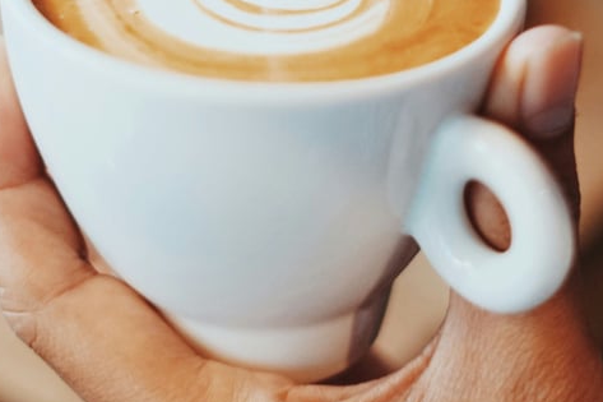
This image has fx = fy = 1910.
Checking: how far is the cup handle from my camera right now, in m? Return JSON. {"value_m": 0.312}
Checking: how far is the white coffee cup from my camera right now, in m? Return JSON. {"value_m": 0.323}
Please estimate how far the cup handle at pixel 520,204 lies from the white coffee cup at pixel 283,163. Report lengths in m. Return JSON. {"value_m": 0.040}
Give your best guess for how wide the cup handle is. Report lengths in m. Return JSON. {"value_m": 0.034}
